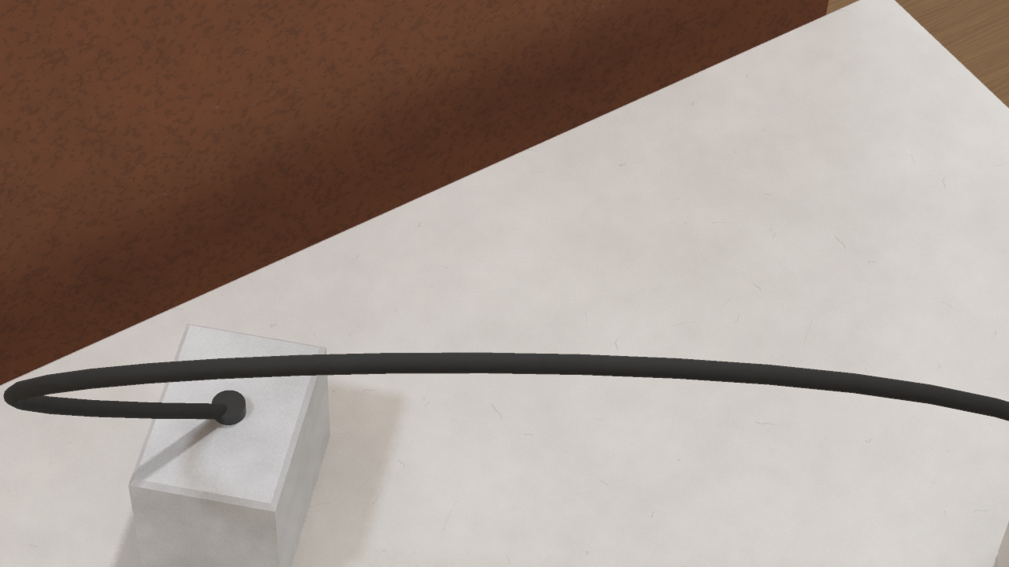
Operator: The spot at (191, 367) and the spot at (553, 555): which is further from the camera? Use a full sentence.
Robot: Of the two, the spot at (191, 367) and the spot at (553, 555), the farther is the spot at (553, 555).
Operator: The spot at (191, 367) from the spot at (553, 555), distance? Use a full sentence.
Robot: As the crow flies, the spot at (191, 367) to the spot at (553, 555) is 0.287 m.
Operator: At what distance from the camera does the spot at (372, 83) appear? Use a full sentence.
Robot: Looking through the camera, the spot at (372, 83) is about 1.019 m away.
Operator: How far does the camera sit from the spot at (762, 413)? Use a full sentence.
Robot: Along the camera's viewing axis, the spot at (762, 413) is 0.946 m out.
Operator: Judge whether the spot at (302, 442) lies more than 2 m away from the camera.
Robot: nope
